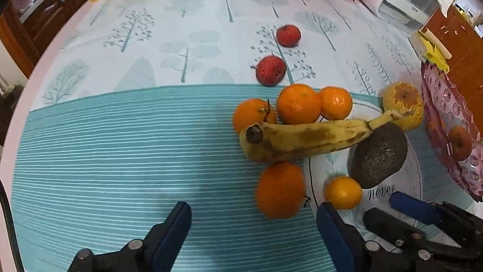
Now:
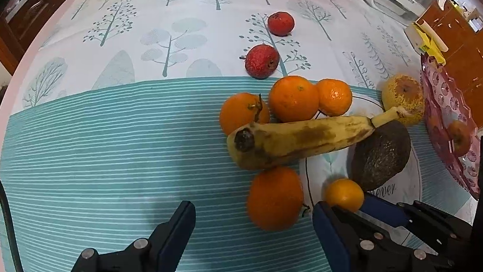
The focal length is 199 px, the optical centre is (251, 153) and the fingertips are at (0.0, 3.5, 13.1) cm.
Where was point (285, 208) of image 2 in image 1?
[289, 198]
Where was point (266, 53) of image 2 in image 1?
[274, 63]
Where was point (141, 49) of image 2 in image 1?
[160, 57]
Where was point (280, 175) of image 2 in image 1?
[286, 169]
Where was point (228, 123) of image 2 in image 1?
[240, 125]
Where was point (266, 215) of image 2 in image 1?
[273, 202]
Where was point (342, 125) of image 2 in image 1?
[342, 127]
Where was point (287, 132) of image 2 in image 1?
[292, 131]
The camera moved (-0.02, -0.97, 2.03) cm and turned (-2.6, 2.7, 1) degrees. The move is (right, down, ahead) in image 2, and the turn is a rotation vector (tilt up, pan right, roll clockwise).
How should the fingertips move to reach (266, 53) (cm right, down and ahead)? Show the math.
In image 1: (274, 63)
Lens distortion: too large to triangulate
Estimated depth ≈ 17.0 cm
Right of the camera ≈ 1.4 cm
Down from the camera ≈ -9.4 cm
From the fingertips = (right, down, depth) - fingertips = (1.4, -9.4, 17.0) - (0.0, 3.5, 13.1) = (1.4, -12.9, 3.9) cm
Is that point where the fingertips would close? no
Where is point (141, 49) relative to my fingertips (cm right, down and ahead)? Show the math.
In image 1: (160, 57)
Lens distortion: too large to triangulate
Estimated depth ≈ 18.1 cm
Right of the camera ≈ -12.6 cm
Down from the camera ≈ -11.9 cm
From the fingertips = (right, down, depth) - fingertips = (-12.6, -11.9, 18.1) - (0.0, 3.5, 13.1) = (-12.6, -15.4, 5.0) cm
Is that point where the fingertips would close? no
